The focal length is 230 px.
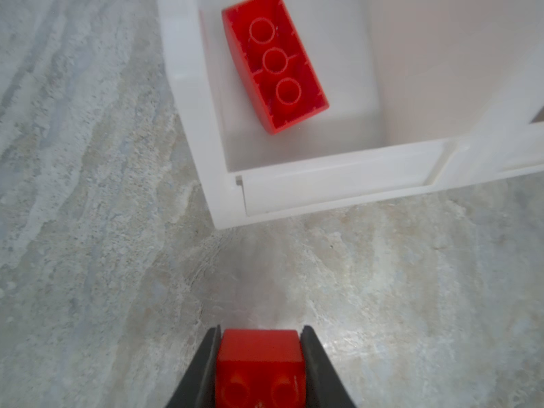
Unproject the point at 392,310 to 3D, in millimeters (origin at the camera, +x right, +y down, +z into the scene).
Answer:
(74, 61, 145)

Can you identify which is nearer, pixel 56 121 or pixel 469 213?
pixel 56 121

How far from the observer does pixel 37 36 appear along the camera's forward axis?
0.128 metres

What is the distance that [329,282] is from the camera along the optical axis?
0.141 metres

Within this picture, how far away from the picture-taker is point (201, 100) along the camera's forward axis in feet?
0.217

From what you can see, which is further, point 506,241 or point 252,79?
point 506,241

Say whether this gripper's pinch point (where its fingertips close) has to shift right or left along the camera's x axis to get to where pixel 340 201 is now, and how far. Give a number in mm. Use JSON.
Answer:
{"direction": "right", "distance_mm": 38}

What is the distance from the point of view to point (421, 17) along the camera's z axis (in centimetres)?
11.6

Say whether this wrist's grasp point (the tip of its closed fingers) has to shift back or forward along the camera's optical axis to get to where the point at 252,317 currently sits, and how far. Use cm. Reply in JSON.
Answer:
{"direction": "forward", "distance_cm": 4.1}

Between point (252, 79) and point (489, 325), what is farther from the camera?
point (489, 325)

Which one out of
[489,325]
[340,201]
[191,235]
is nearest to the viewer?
[340,201]

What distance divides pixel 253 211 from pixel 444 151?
3.43 inches

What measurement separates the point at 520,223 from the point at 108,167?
0.855 ft

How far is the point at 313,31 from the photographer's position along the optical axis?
14.7 cm

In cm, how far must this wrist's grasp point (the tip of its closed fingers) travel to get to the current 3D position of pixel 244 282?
4.4

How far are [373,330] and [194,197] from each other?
13.2 cm

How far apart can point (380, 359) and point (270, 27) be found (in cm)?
18.8

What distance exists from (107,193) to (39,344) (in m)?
0.087

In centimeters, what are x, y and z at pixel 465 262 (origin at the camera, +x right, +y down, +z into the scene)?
(12.2, 3.5, 15.3)

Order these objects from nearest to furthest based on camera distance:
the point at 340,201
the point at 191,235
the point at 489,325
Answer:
the point at 340,201, the point at 191,235, the point at 489,325

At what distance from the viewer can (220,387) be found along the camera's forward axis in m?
0.074

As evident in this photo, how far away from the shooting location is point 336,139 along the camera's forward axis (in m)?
0.145

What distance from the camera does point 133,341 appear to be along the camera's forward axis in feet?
0.409

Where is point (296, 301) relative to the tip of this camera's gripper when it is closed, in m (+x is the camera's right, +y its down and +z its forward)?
(0.021, 0.002, 0.045)

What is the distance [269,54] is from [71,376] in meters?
0.196

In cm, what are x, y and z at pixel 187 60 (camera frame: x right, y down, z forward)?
(-2.3, -3.6, 6.0)

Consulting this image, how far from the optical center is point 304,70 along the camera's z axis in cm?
12.0
